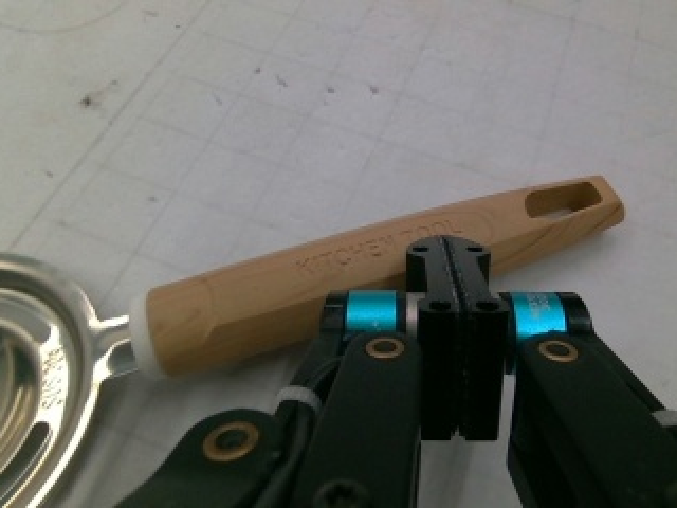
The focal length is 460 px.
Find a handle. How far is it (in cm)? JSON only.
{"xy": [269, 291], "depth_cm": 9.9}
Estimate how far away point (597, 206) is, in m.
0.114
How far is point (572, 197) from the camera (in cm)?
12.0
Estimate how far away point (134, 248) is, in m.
0.119
